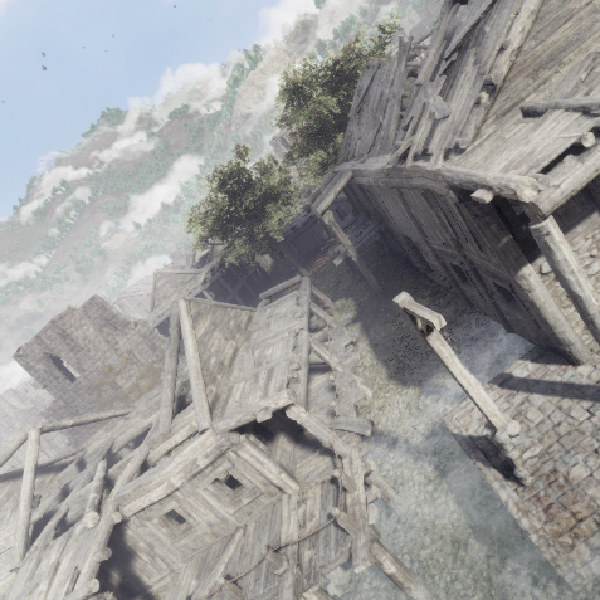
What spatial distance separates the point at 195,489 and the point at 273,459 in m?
2.60

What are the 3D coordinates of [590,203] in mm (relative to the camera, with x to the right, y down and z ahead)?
(6837, -2317, 9319)

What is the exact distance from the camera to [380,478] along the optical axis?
1213cm

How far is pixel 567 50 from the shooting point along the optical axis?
8556 mm

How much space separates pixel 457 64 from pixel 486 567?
1212cm

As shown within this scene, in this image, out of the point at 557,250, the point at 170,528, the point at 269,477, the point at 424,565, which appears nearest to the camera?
the point at 557,250

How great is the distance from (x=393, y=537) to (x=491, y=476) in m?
4.08

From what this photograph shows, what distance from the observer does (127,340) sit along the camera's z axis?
31024mm

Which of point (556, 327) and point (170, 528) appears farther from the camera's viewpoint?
point (170, 528)

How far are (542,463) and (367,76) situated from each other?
18351mm

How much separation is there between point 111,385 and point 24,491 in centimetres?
1317

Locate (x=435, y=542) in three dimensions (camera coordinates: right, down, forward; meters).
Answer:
(3.49, 6.16, 11.01)

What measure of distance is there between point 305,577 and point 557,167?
10.5 meters

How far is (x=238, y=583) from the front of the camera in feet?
37.3

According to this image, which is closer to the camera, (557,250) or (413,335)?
(557,250)

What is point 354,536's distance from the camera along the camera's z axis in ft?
32.0

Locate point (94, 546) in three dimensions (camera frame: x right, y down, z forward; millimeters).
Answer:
(-5822, 6912, 12129)

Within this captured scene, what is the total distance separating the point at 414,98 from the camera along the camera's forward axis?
41.7 feet

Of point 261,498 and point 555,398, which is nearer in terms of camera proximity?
point 555,398

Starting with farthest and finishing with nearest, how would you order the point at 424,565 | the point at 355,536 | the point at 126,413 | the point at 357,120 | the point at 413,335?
the point at 126,413 → the point at 357,120 → the point at 413,335 → the point at 424,565 → the point at 355,536

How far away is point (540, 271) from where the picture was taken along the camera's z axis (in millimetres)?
9765

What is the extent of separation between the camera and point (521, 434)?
859 cm

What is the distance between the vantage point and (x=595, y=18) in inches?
330
